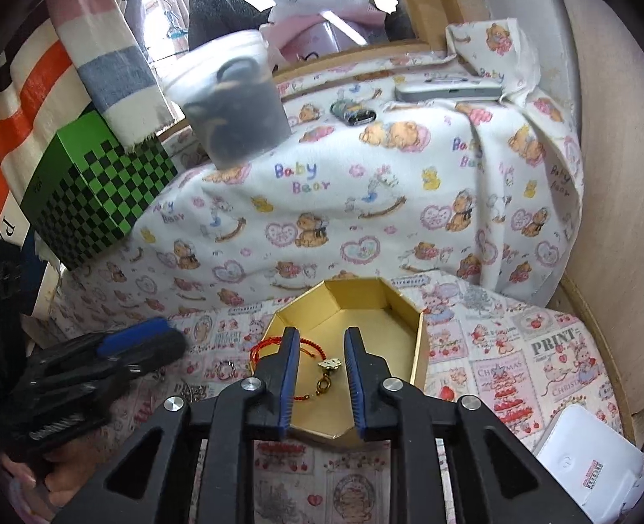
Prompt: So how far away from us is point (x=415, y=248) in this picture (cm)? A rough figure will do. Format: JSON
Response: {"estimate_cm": 22}

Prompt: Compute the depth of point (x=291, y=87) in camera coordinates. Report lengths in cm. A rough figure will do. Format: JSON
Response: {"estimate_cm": 23}

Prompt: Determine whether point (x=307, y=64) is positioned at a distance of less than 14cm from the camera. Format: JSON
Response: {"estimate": false}

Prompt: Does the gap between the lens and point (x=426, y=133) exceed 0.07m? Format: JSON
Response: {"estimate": true}

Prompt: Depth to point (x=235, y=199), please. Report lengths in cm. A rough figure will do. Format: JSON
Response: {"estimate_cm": 20}

